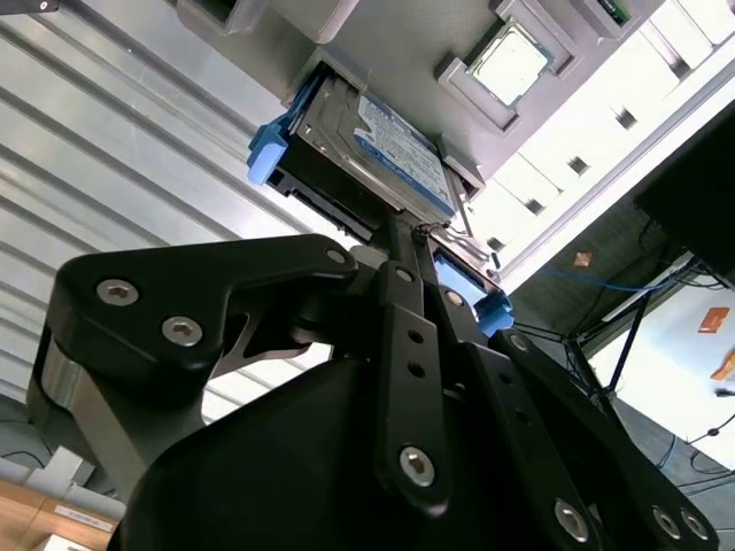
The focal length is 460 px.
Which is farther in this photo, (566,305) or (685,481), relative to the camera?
(685,481)

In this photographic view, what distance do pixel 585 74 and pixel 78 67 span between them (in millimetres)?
314

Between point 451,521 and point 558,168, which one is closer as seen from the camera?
point 451,521

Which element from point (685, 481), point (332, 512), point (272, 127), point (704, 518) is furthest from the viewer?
point (685, 481)

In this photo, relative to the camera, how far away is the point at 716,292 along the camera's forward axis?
1186 millimetres

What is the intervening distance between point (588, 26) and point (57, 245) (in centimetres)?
39.8

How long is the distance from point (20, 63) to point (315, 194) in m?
0.255

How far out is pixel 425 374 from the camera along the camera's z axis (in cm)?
8.4

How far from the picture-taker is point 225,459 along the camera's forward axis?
6.0cm

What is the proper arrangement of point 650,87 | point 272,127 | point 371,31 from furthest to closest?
point 650,87 > point 371,31 > point 272,127

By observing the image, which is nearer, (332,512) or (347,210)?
(332,512)

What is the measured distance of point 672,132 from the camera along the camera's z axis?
0.299m

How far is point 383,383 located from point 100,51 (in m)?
0.305

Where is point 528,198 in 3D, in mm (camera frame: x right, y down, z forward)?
(117, -54, 327)

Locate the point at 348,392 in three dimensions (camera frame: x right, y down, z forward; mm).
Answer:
(-3, 21, 81)

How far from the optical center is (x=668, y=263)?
1188 mm

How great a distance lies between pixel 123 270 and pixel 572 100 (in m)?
0.294

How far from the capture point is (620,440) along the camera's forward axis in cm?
9.1

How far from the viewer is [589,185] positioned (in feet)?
1.049

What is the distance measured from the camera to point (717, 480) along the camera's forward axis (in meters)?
1.741

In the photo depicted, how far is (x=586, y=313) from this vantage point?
1.374 m

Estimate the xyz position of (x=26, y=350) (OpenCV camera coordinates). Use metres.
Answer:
(-0.307, 0.071, 0.407)
